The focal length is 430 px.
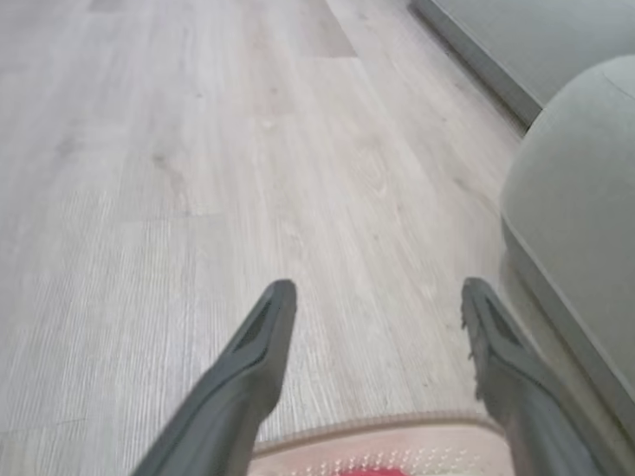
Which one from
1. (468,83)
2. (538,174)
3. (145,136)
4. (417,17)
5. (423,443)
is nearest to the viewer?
(423,443)

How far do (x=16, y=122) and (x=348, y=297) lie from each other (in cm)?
75.7

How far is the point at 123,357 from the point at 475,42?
3.427ft

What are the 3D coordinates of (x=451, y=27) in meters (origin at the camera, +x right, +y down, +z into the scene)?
(0.385, -0.615, 1.178)

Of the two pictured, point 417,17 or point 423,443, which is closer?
point 423,443

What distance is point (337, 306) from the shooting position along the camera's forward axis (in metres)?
0.608

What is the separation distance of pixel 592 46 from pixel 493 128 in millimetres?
294

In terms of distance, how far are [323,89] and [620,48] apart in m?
0.650

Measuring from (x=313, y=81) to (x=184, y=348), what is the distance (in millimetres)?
755

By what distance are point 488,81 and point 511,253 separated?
0.647 meters

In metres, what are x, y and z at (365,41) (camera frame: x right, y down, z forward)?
(0.143, -0.601, 1.278)

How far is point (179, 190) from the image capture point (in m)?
0.777

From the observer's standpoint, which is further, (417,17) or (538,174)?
(417,17)

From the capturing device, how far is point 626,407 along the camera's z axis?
15.52 inches

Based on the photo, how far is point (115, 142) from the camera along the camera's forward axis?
869 millimetres

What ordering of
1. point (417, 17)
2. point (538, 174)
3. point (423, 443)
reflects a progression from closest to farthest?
point (423, 443)
point (538, 174)
point (417, 17)

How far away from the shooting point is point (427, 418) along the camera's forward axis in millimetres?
344

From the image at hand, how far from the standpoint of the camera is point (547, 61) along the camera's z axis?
795 mm

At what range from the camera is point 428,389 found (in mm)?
520

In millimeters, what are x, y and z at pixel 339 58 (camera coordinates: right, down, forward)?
(60, -504, 1188)

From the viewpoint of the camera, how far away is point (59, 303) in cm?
61.3

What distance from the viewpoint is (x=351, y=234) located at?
70.8 centimetres

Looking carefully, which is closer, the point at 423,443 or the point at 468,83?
the point at 423,443
